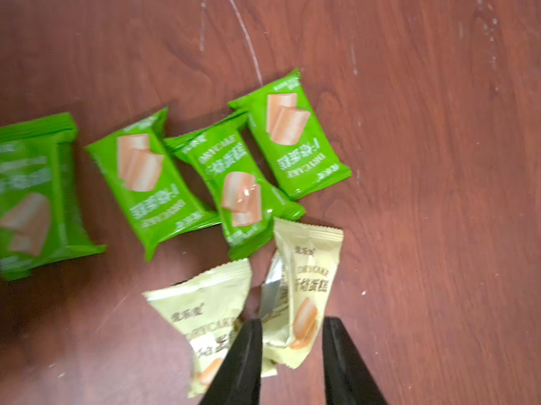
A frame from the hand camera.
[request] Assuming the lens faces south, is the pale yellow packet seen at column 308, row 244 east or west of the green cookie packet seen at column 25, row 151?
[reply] West
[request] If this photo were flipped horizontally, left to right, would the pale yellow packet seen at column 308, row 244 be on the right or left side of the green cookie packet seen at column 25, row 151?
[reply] Left
